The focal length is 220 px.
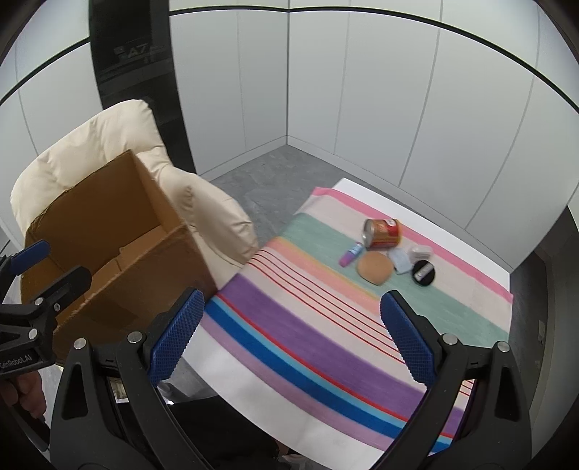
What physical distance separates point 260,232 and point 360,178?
723mm

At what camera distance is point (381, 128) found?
1.027m

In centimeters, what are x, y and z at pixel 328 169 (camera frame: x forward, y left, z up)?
(139.3, -24.2, 37.7)

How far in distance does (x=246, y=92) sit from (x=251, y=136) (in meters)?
0.310

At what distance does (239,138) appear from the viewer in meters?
1.283

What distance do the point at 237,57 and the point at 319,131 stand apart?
702 millimetres

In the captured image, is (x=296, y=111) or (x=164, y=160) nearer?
(x=164, y=160)

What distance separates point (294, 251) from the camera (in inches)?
15.92

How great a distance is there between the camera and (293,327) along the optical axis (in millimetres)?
310

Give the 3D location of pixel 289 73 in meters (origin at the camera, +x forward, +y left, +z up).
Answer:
(1.207, 0.005, 1.003)

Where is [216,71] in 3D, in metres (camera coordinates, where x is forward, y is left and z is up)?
(0.887, 0.378, 0.800)

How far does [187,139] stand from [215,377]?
1116 millimetres

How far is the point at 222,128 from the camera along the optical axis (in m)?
1.145

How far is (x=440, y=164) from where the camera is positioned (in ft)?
2.932

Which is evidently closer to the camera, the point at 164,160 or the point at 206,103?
the point at 164,160

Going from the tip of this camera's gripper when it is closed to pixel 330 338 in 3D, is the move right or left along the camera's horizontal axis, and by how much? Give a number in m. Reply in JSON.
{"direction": "right", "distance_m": 0.059}

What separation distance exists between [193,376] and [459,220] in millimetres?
1413

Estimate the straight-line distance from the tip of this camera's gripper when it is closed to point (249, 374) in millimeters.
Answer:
222

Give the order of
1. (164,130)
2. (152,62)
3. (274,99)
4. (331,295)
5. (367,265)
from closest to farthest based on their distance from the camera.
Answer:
(331,295) → (367,265) → (152,62) → (164,130) → (274,99)

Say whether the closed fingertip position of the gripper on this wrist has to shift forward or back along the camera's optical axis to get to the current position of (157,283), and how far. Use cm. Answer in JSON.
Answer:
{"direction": "forward", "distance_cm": 9.9}

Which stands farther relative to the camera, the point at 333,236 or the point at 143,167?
the point at 333,236

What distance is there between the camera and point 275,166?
1.403 metres

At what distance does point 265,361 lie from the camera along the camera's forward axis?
10.76 inches

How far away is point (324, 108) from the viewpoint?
1210mm

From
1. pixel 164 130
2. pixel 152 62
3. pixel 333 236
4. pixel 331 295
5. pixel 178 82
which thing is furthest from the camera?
pixel 164 130

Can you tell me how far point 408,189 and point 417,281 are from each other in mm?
927

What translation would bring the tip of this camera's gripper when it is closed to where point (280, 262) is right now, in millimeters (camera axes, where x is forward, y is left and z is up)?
(258, 18, -25)
